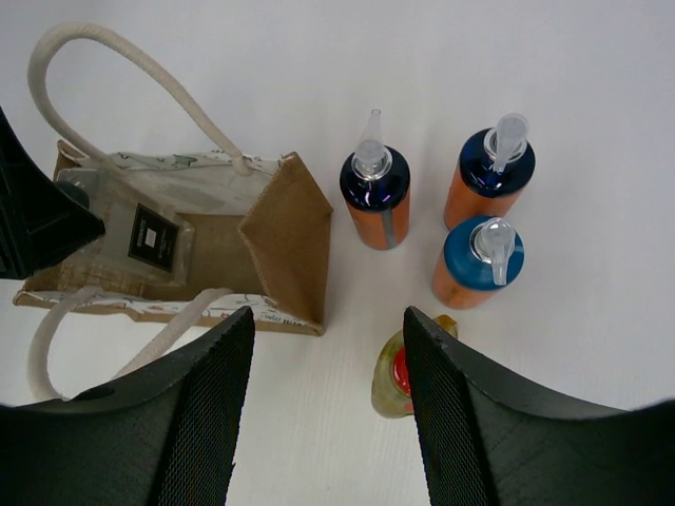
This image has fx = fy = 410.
Give me the range from the camera to the surface at (x=587, y=122). (Unit: mm) Answer: Approximately 442 mm.
Point to any orange bottles, then give the depth in mm. It may not be in the frame, in which case answer "n/a". Answer: (x=374, y=200), 312 mm
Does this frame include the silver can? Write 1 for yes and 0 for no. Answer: 0
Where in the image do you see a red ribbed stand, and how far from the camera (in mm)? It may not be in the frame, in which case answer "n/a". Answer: n/a
